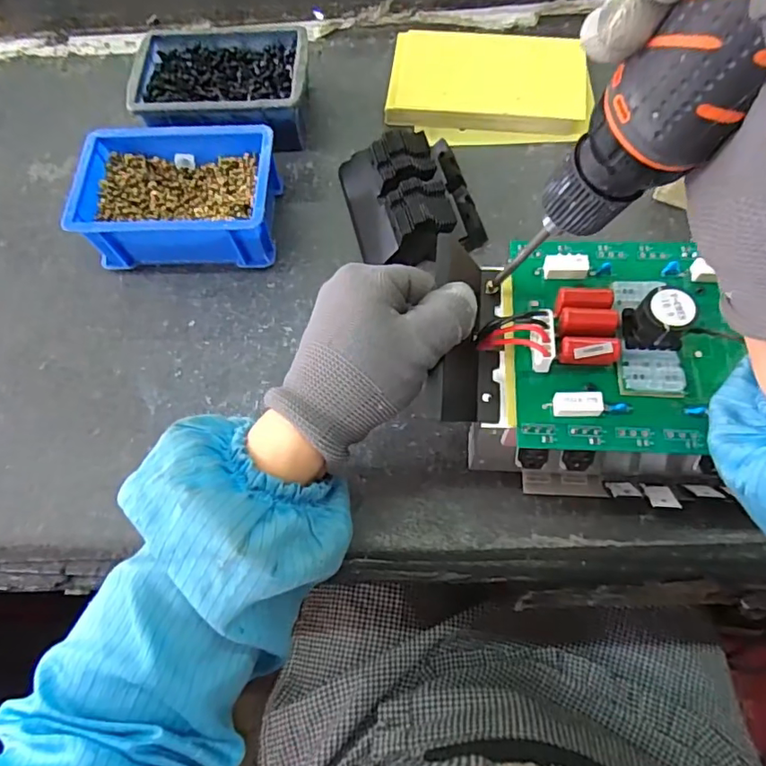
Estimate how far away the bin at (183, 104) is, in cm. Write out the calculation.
Opposite edges: (126, 88), (307, 88)
Actual size ≈ 15.9 cm
Apparent size = 307 - 126 = 181 px
Focal length ≈ 540 px
Depth = focal length · actual size / apparent size = 540 · 15.9 / 181 = 47.4 cm
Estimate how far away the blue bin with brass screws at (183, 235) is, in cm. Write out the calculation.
Opposite edges: (67, 196), (280, 192)
Actual size ≈ 16.7 cm
Apparent size = √((280 - 67)² + (196 - 192)²) = 213 px
Depth = focal length · actual size / apparent size = 540 · 16.7 / 213 = 42.3 cm
